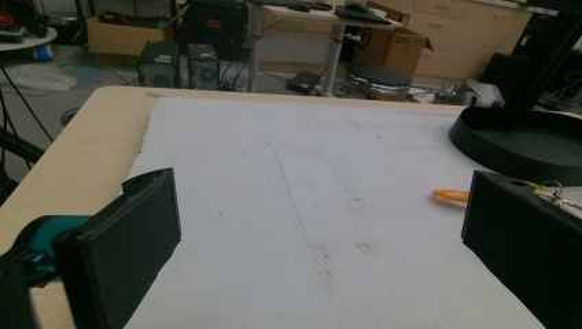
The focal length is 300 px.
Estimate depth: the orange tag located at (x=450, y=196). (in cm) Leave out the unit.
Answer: 27.9
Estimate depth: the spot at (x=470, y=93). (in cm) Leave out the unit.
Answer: 218.9
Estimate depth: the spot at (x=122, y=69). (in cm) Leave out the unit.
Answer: 224.7
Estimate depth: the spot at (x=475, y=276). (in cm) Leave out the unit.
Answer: 21.6
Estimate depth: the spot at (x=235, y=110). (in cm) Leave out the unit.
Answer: 38.7
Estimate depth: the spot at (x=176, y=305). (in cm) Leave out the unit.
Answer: 16.8
